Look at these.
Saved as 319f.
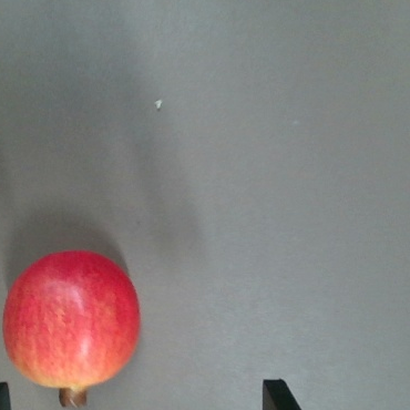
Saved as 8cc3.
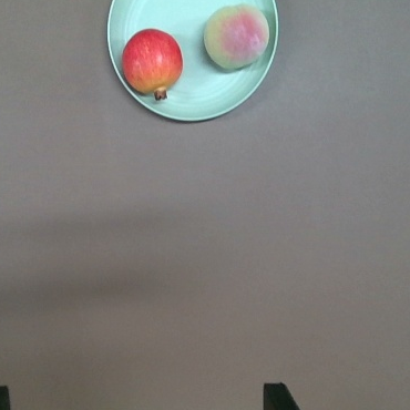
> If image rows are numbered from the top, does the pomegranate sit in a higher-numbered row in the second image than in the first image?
no
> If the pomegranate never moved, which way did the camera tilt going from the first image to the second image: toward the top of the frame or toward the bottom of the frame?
toward the bottom of the frame
